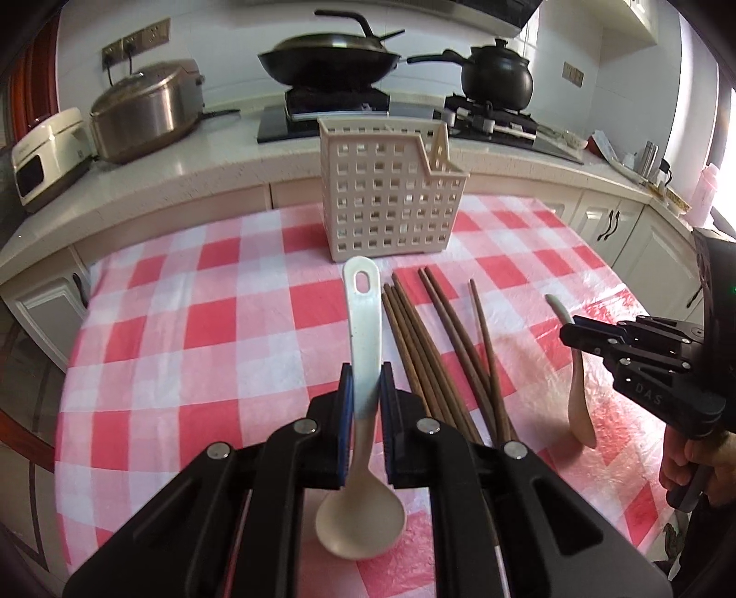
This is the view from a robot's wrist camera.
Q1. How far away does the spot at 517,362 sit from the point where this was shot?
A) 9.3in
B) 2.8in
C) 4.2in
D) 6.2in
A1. A

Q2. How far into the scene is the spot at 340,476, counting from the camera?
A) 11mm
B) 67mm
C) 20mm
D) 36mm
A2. B

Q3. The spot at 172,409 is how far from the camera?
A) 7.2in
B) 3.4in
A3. A

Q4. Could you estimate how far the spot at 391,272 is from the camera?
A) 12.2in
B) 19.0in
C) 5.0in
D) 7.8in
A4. A

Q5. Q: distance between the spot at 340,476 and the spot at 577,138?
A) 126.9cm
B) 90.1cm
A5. A

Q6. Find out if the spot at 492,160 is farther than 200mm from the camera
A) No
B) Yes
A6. B

